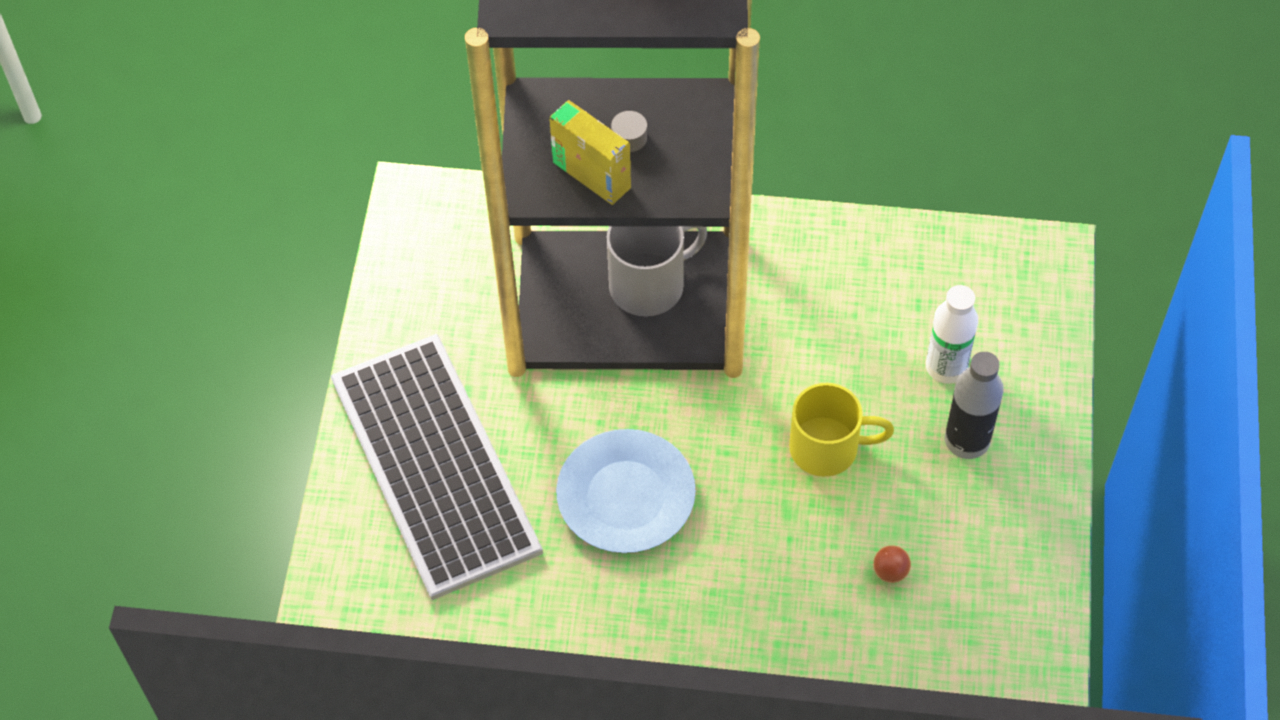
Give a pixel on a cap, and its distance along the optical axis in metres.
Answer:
(631, 128), 2.251 metres

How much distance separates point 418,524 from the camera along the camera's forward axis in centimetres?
236.6

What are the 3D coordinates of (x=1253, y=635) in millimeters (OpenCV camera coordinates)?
(591, 265, 2111)

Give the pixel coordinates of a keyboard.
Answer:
(436,467)

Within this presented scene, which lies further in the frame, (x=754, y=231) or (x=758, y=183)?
(x=758, y=183)

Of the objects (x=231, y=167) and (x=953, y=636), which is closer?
(x=953, y=636)

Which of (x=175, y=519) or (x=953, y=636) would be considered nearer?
(x=953, y=636)

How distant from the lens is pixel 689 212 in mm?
2223

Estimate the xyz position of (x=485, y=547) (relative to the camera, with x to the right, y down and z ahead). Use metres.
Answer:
(-0.166, 0.201, 2.351)

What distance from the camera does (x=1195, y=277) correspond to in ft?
8.388

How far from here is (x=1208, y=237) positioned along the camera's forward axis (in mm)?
2497

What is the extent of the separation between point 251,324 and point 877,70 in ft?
3.523

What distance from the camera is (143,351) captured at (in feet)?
10.718

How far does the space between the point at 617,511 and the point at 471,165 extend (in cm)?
117.7

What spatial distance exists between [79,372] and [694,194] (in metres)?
1.361

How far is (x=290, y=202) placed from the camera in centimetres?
340.3

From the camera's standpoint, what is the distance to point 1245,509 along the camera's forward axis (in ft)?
7.155

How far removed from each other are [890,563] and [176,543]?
1216 mm

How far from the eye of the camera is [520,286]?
2.520 m
